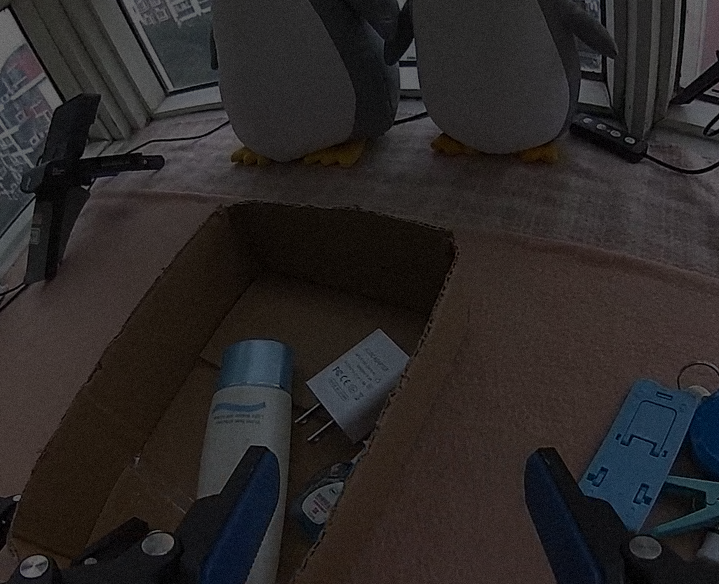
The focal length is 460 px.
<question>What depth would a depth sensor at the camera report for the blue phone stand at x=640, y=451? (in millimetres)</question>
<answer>167mm</answer>
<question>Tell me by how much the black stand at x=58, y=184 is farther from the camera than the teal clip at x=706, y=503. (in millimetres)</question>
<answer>291mm</answer>
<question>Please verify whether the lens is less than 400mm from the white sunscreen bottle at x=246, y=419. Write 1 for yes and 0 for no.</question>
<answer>1</answer>
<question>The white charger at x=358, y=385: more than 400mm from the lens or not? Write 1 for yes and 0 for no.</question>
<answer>0</answer>
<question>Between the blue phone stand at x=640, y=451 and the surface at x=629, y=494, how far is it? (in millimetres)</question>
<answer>22mm</answer>
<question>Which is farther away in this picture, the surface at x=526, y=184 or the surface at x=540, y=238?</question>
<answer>the surface at x=526, y=184</answer>
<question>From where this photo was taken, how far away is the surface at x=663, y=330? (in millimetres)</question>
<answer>210mm</answer>
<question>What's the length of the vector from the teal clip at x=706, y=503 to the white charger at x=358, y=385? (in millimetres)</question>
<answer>170mm</answer>
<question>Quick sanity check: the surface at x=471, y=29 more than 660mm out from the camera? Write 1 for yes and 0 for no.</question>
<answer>0</answer>
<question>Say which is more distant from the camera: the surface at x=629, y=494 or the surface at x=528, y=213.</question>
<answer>the surface at x=528, y=213</answer>
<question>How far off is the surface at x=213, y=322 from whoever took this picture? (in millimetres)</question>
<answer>295mm</answer>
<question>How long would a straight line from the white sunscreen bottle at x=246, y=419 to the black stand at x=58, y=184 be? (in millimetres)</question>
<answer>404mm</answer>
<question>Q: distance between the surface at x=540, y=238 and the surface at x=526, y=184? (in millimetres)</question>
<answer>63mm</answer>
